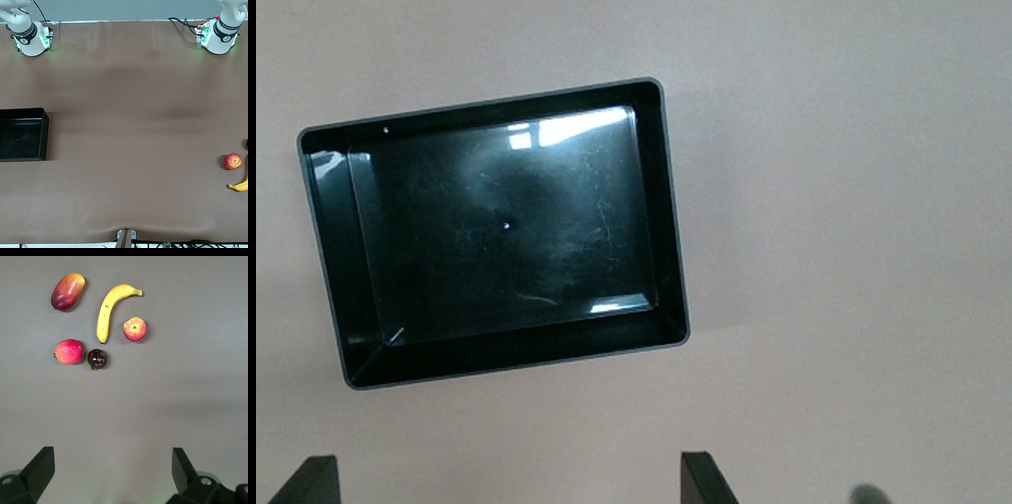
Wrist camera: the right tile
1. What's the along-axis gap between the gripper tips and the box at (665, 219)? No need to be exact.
40 cm from the fingertips.
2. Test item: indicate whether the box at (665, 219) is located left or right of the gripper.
It's right for the box at (665, 219).
